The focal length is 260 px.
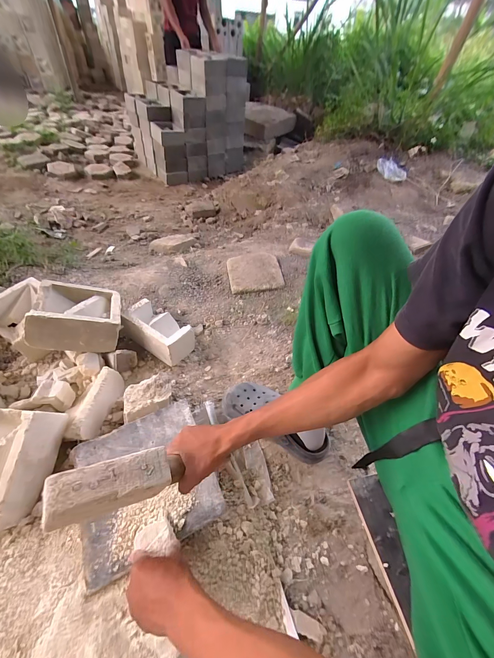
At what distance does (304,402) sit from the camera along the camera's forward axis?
1.250 ft

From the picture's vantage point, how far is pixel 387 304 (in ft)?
1.255

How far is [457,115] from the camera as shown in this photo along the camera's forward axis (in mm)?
1962

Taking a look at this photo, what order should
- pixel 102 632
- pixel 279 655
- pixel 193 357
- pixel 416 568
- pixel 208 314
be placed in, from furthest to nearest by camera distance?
pixel 208 314
pixel 193 357
pixel 102 632
pixel 416 568
pixel 279 655

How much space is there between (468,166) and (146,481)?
258.0 cm

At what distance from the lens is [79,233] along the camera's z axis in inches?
62.32

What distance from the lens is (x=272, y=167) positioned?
1833mm

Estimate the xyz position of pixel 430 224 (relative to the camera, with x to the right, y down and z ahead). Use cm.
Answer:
(95.1, -54.0, 136.4)

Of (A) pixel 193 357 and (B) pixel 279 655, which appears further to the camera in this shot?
(A) pixel 193 357

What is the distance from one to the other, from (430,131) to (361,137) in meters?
0.470

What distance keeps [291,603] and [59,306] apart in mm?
830

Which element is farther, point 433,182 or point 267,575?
point 433,182

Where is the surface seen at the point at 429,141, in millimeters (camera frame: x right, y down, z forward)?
(1323, -1367, 1914)

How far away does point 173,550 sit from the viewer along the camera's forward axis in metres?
0.416

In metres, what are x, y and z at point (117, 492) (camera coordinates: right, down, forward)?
(-0.155, 0.196, 0.316)

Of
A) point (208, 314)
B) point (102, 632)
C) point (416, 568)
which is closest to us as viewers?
point (416, 568)

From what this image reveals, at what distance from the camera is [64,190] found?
70.73 inches

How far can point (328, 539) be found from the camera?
53.1cm

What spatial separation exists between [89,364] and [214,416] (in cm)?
35.0

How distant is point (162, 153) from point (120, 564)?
2.335 m

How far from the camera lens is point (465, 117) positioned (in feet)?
6.427

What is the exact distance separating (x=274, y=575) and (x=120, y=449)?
37.3 cm

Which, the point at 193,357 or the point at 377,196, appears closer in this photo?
the point at 193,357
